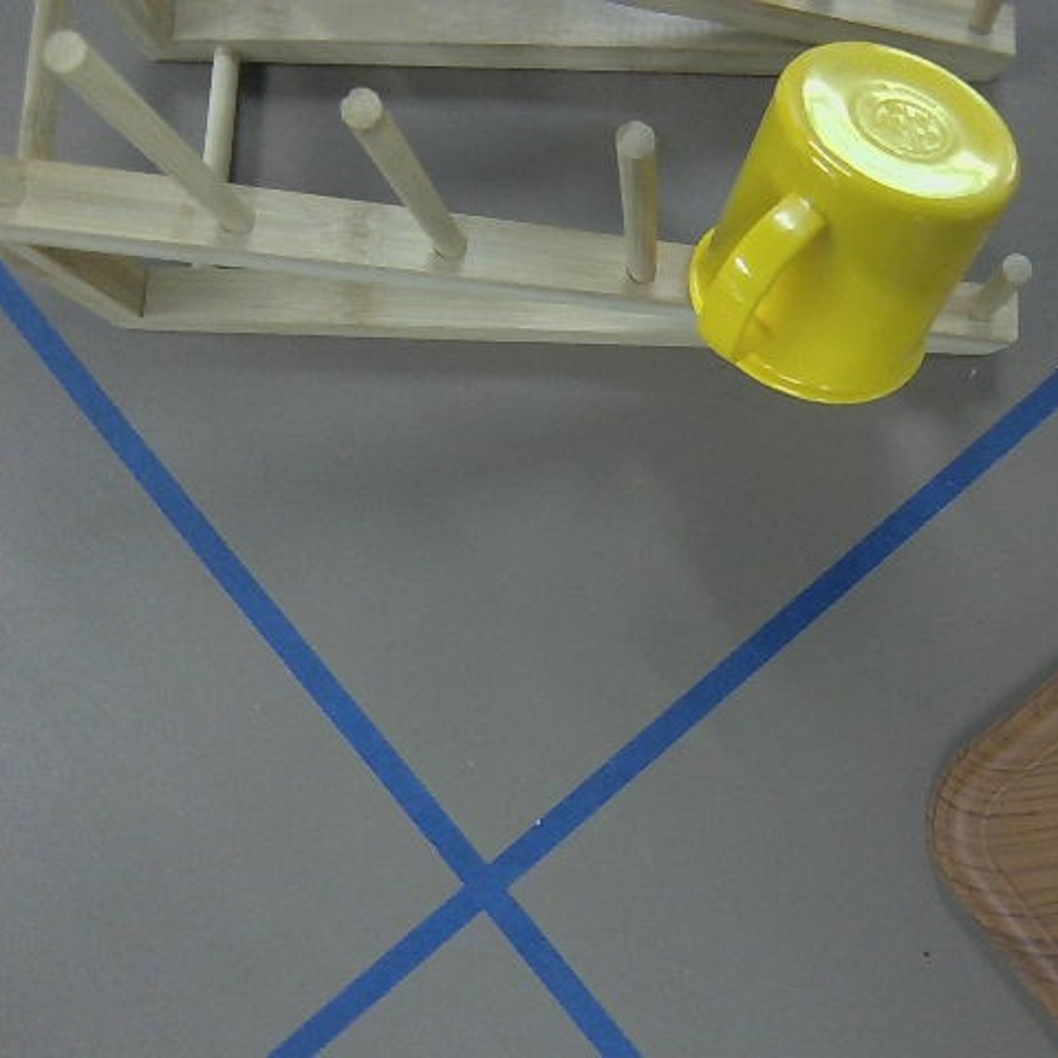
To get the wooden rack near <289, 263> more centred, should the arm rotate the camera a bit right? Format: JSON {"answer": "no"}
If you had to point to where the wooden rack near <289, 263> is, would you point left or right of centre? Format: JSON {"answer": "left"}
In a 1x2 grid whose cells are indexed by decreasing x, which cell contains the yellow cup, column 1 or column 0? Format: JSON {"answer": "column 0"}
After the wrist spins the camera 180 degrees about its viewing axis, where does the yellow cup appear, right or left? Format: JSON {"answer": "left"}
